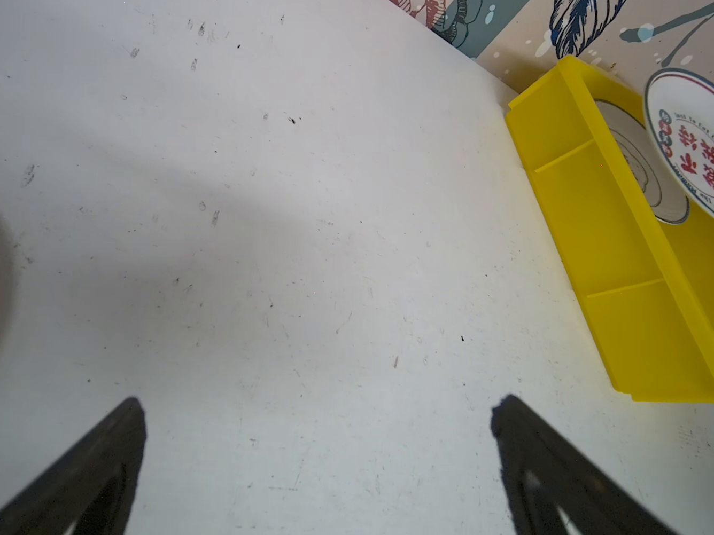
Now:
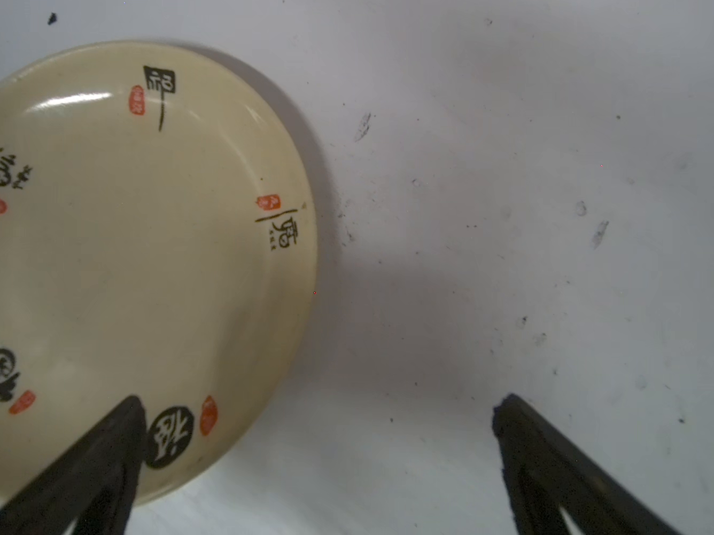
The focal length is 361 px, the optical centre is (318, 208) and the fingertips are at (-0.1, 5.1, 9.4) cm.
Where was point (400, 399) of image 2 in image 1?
[91, 363]
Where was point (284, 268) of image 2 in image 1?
out of view
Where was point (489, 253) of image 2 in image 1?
[146, 245]
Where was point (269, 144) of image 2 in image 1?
out of view
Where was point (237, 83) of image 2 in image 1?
out of view
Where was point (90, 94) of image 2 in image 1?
out of view
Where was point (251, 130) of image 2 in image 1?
out of view
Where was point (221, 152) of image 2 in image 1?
out of view
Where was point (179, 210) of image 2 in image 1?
out of view
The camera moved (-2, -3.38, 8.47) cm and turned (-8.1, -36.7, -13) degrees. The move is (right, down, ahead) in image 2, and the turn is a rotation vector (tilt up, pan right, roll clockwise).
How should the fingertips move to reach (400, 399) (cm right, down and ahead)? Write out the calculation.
Match in image 1: (91, 363)
Lens distortion: small
Corrected for the turn = (91, 363) rotated by (8.1, 36.7, 13) degrees = (331, 265)
Parallax in y = 265 - 399 = -134 px
Pixels from centre = 265 - 208 = 57 px
Depth = (focal length * move down - pixels from centre * move ahead) / parallax = (361 * (-3.38) - 57 * 8.47) / (-134) = (-1220.18 - 482.79) / (-134) = -1702.97 / (-134) = 12.7 cm
Right of the camera ≈ 2.9 cm
Down from the camera ≈ 6.3 cm
Offset = (right, down, depth) - fingertips = (2.9, 6.3, 12.7) - (-0.1, 5.1, 9.4) = (3.0, 1.2, 3.3) cm
Between the fingers? no
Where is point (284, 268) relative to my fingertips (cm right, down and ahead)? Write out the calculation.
Match in image 1: out of view, so can't triangulate
Estimated depth ≈ 12.7 cm
Right of the camera = (x - centre x) * depth / focal length = (284 - 318) * 12.7 / 361 = -1.2 cm
Down from the camera = (y - centre y) * depth / focal length = (268 - 208) * 12.7 / 361 = 2.1 cm
Offset = (right, down, depth) - fingertips = (-1.2, 2.1, 12.7) - (-0.1, 5.1, 9.4) = (-1.1, -3.0, 3.3) cm
Between the fingers? no
